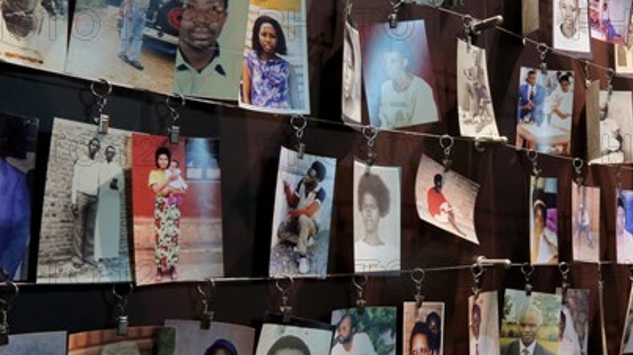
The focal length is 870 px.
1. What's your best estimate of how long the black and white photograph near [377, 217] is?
5.0 inches
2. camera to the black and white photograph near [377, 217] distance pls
41.0 inches
